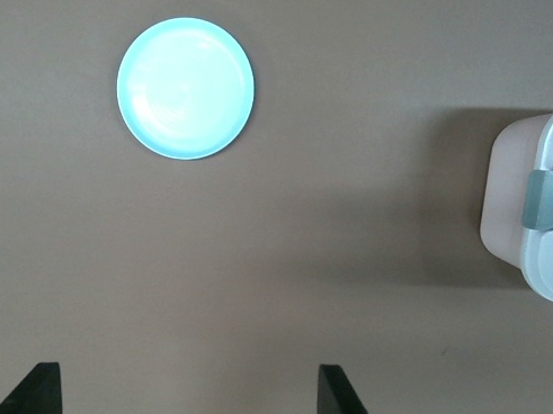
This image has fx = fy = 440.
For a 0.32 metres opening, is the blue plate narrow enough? yes
